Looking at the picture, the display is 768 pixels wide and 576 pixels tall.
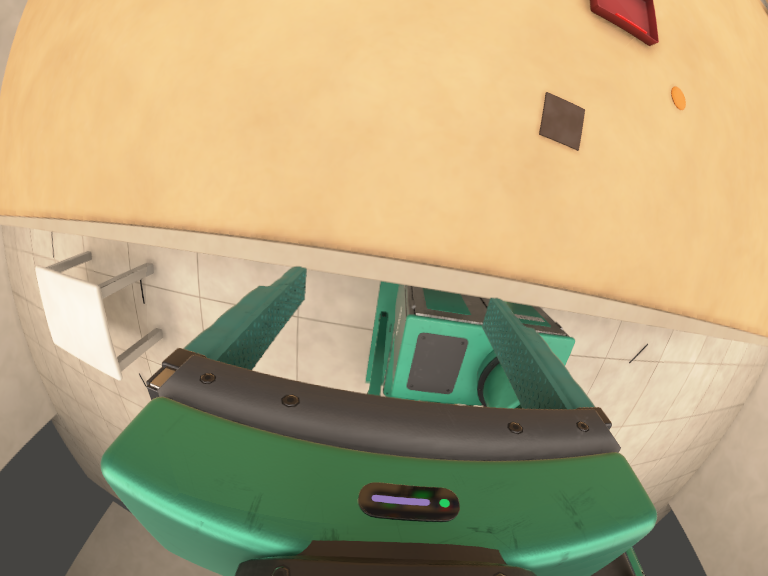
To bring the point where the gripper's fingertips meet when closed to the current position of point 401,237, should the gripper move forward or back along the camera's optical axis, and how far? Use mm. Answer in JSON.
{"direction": "forward", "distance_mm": 321}

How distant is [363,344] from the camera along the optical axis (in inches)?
59.01

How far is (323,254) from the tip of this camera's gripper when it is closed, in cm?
34.7

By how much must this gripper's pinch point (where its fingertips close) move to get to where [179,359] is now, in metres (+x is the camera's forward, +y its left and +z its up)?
(-0.123, 0.079, -0.017)

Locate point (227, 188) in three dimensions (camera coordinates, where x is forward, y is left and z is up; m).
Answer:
(0.510, 0.303, 0.192)

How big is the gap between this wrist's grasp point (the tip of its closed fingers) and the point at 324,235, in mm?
361

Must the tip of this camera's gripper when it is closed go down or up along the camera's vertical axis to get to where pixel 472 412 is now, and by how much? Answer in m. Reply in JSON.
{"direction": "down", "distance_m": 0.026}

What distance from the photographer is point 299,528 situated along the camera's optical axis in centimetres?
3.8

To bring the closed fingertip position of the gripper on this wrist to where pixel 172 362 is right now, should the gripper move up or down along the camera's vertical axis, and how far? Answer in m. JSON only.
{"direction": "down", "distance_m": 0.018}

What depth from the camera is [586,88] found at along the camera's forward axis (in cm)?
40.3

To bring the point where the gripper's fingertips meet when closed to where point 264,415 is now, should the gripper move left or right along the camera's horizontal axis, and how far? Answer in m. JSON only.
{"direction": "left", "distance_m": 0.037}

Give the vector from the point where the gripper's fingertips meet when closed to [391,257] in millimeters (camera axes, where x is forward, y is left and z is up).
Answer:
(330, -4, 62)

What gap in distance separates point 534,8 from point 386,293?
3.580ft

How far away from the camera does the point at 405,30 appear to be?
39.8 cm

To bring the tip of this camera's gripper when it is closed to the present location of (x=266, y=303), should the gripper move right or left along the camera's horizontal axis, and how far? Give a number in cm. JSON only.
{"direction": "left", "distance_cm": 6.7}

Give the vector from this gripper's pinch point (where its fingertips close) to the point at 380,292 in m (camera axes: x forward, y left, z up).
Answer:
(1.036, 0.024, -0.011)

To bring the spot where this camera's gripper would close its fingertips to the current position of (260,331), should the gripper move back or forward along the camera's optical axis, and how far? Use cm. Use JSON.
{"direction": "back", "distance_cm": 7.6}

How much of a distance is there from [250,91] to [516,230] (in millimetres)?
562

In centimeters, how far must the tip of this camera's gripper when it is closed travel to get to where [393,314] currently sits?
107.1

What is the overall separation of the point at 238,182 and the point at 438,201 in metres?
0.374
